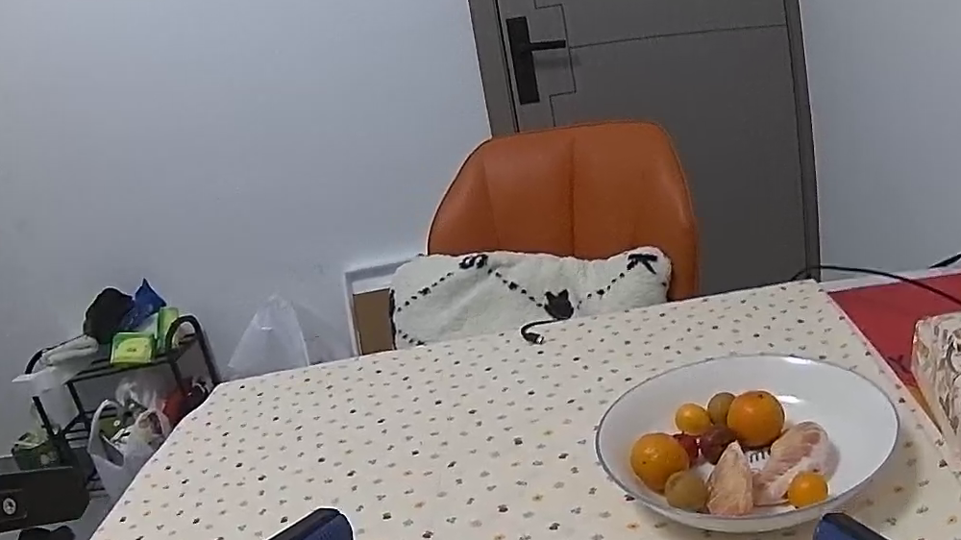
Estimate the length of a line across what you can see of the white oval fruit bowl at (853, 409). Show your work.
Real span ≈ 19.7 cm
Opposite edges: (596, 444), (896, 444)
Apparent span = 896 - 596 = 300 px
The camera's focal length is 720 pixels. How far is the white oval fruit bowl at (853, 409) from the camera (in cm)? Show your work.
Depth = focal length * real span / apparent span = 720 * 19.7 / 300 = 47.3 cm
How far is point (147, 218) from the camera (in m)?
1.845
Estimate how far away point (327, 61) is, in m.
1.741
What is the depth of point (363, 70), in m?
1.762
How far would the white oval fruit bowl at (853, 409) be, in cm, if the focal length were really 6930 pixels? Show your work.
Depth = focal length * real span / apparent span = 6930 * 19.7 / 300 = 455.1 cm
